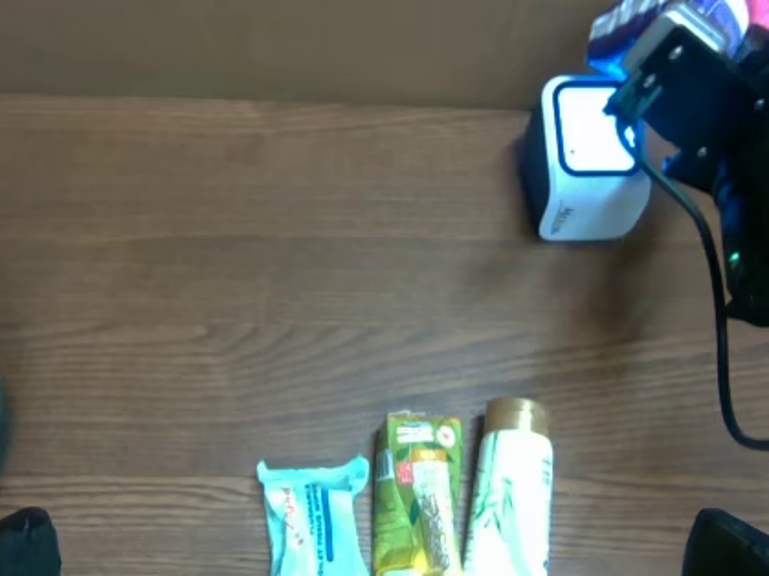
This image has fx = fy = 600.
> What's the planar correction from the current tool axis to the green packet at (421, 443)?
right 0.040 m, down 0.169 m
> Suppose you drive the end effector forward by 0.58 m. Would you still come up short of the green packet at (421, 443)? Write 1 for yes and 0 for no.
0
